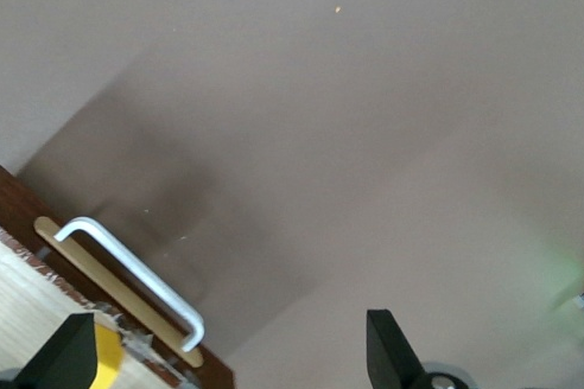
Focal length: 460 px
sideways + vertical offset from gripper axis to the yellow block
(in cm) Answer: left 13.1 centimeters, down 15.7 centimeters
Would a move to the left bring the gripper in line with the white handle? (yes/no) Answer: yes
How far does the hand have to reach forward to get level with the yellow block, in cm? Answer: 25.4 centimeters
